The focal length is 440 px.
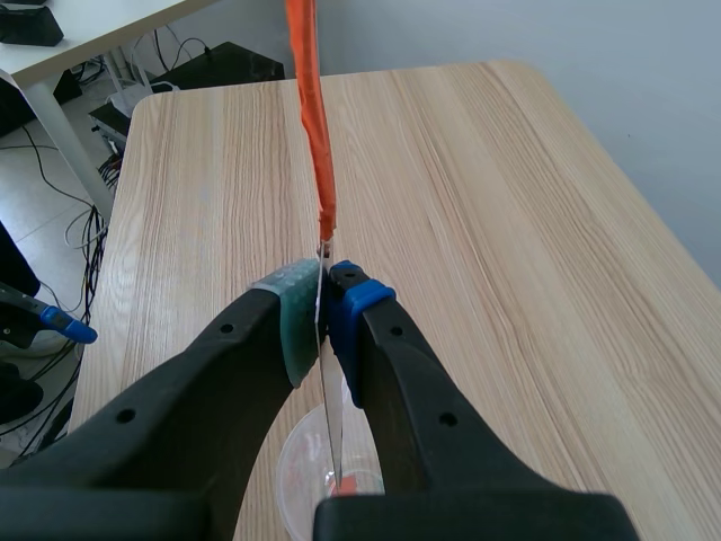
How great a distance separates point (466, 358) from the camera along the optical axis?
0.38 metres

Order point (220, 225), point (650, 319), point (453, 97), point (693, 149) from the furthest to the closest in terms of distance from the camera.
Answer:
point (693, 149) > point (453, 97) > point (220, 225) > point (650, 319)

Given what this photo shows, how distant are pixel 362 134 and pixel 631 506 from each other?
0.48 metres

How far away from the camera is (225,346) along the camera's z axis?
0.08m

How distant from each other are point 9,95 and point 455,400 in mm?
2326

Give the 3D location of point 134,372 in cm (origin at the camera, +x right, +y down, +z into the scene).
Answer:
(-19.9, 8.9, 37.4)

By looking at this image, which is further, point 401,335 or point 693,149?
point 693,149

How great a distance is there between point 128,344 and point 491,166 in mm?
439

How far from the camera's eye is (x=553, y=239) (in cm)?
46.7

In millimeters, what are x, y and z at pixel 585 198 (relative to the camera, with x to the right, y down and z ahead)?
(251, -80, 505)

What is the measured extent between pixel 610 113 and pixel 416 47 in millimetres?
483

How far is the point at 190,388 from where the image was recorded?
0.07 meters

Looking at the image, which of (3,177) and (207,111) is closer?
(207,111)

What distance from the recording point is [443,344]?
0.39m

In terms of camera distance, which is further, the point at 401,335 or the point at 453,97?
the point at 453,97

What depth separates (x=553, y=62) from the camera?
859 millimetres

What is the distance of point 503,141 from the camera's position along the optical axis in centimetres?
57.0

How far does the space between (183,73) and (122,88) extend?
17.7 centimetres

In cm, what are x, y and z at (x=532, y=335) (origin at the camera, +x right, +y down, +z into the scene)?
(14.8, 6.1, 39.7)

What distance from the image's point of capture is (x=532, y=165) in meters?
0.54

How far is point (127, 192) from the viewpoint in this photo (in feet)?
1.68

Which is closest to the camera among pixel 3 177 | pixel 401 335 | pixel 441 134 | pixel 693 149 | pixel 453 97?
pixel 401 335

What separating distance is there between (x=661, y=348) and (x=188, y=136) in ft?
1.92
